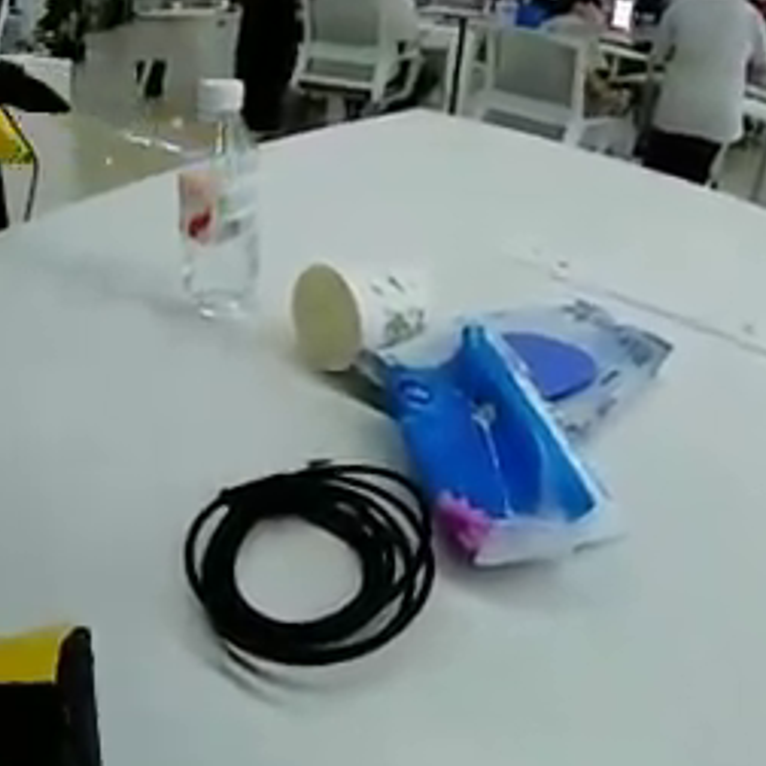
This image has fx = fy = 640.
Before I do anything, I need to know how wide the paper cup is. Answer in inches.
2.2 inches.
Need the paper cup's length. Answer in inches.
3.6 inches.
